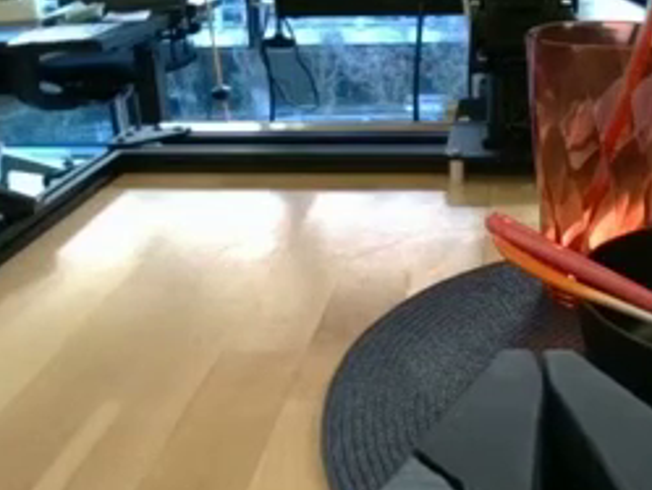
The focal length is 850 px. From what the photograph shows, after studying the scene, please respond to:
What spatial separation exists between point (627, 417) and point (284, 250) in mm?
530

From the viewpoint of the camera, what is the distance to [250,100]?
316.6 centimetres

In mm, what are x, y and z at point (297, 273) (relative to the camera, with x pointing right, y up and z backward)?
(-17, -19, -566)

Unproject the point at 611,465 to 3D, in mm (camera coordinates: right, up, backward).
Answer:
(24, -19, -69)

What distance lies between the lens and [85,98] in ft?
8.16

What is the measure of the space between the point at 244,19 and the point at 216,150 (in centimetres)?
47.6

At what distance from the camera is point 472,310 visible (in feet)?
1.62

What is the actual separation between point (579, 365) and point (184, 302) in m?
0.46

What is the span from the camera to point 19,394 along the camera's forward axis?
1.500 ft

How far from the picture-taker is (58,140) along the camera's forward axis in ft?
11.29

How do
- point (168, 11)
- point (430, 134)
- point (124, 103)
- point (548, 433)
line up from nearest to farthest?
point (548, 433), point (430, 134), point (168, 11), point (124, 103)

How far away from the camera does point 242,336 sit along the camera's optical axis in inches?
19.52

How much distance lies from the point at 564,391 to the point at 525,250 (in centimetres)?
28.7

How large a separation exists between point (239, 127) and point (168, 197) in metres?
0.16

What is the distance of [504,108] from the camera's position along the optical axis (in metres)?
0.72

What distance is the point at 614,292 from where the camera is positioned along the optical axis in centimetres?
38.4

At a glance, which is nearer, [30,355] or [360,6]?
[30,355]

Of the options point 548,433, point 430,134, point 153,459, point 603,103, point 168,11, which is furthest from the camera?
point 168,11

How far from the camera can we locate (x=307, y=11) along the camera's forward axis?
1.10 metres

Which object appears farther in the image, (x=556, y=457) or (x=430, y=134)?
(x=430, y=134)

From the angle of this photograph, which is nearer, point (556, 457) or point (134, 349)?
point (556, 457)

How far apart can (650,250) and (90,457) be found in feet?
0.99

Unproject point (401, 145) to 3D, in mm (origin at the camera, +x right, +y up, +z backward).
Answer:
(71, 90, -768)
